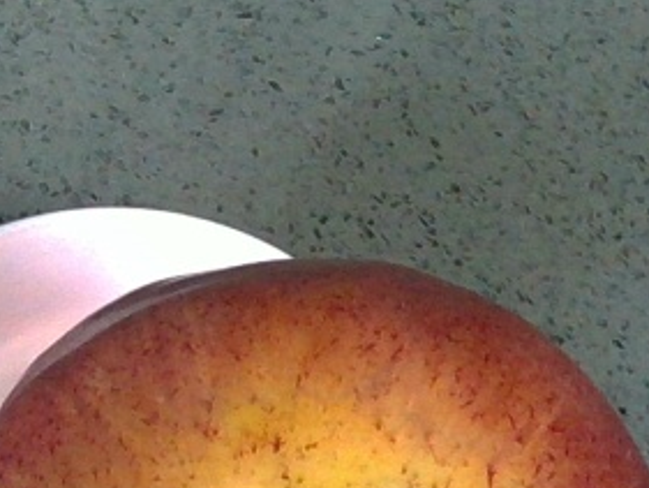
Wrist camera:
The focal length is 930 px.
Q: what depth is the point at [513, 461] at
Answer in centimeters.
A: 7.9 centimeters
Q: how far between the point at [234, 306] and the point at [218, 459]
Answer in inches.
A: 0.6 inches
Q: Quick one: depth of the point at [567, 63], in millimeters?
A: 280 millimeters
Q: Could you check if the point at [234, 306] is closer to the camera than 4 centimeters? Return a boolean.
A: false
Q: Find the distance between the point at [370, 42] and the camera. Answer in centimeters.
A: 26.0 centimeters
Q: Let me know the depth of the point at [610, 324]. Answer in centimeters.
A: 24.4 centimeters
